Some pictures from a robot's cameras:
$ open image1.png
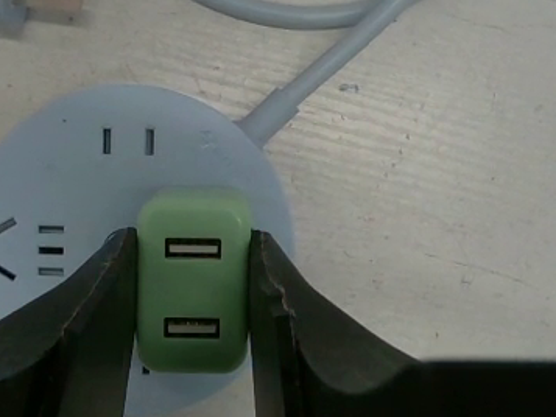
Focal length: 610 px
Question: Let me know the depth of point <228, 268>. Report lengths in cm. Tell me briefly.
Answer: Around 13.7 cm.

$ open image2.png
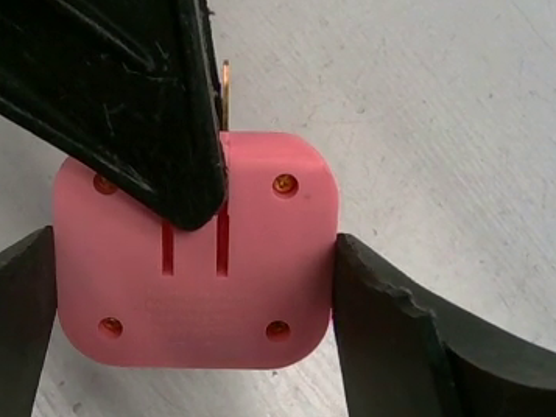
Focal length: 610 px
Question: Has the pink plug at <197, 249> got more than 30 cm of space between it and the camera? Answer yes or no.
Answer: No

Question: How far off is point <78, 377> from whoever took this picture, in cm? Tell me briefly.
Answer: Point <78, 377> sits about 21.5 cm away.

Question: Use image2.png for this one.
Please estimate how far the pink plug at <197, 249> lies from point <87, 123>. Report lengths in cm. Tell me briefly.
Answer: They're about 3.9 cm apart.

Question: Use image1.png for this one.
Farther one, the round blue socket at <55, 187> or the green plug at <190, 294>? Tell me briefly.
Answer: The round blue socket is farther.

